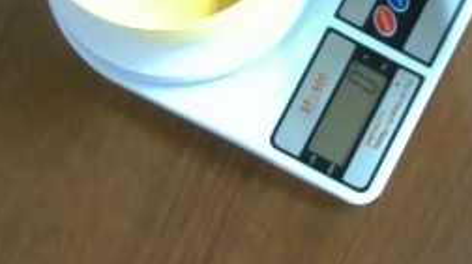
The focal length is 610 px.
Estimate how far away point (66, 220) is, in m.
0.33
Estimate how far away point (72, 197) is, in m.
0.33
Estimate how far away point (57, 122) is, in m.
0.34
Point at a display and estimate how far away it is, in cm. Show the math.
Pixel: (358, 94)
Endpoints: (324, 158), (372, 67)
Size in pixels = √((372 − 324)² + (158 − 67)²) = 103 px
Physical size ≈ 5.3 cm
Depth = focal length × physical size ÷ size in pixels = 610 × 5.3 ÷ 103 = 31.4 cm
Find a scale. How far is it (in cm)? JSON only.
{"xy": [308, 90], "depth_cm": 30.7}
